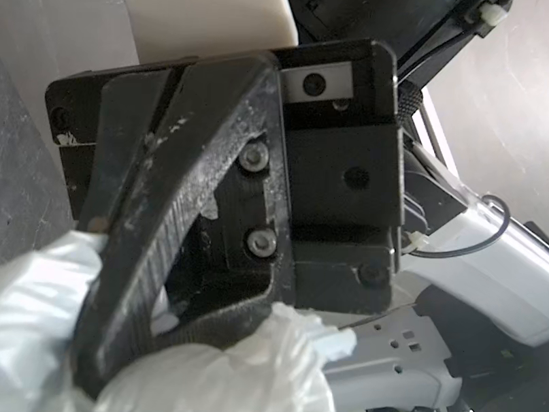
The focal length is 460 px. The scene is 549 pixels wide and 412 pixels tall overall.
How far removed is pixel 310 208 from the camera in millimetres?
137

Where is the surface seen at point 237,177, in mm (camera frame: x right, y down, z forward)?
(-10, -7, 113)

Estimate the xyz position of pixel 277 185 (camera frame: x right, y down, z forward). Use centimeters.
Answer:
(0.0, -0.5, 11.8)

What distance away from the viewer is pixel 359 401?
42.6 centimetres

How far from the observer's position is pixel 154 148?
0.09 metres

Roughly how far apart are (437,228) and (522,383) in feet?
0.57

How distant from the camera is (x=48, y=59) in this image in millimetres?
617

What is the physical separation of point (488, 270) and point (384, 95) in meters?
0.25

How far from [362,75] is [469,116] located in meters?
0.66

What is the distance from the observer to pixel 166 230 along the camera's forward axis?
0.257ft

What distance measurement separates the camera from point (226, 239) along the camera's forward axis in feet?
0.38

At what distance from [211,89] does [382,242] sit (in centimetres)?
6.1

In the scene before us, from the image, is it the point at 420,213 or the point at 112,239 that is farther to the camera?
the point at 420,213

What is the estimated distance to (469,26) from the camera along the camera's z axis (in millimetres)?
211

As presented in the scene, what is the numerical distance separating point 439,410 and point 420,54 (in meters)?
0.33

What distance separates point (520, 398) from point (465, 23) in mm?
298

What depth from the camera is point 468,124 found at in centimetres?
74.6

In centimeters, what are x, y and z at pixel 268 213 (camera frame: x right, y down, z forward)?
(-0.3, 0.1, 11.5)

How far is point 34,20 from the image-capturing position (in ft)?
1.94
